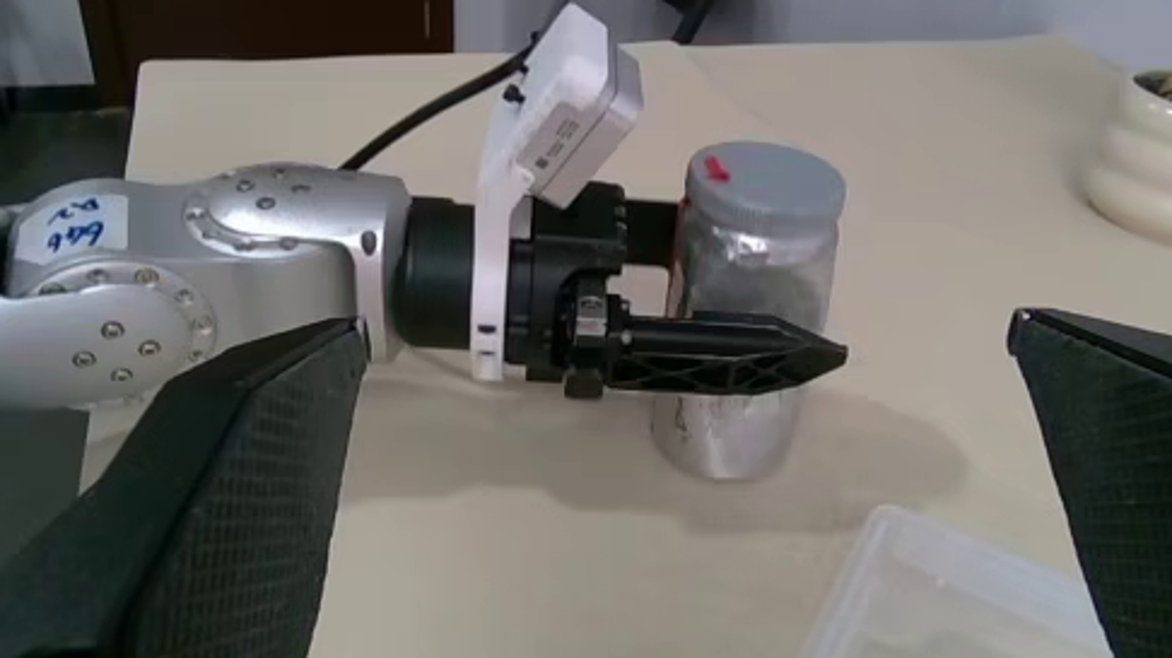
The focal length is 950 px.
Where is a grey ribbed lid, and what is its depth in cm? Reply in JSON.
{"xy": [768, 189], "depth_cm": 29.6}
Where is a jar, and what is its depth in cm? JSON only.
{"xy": [758, 242], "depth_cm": 29.2}
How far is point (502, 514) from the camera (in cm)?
31.0
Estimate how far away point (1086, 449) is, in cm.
8.8
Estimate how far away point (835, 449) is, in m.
0.358
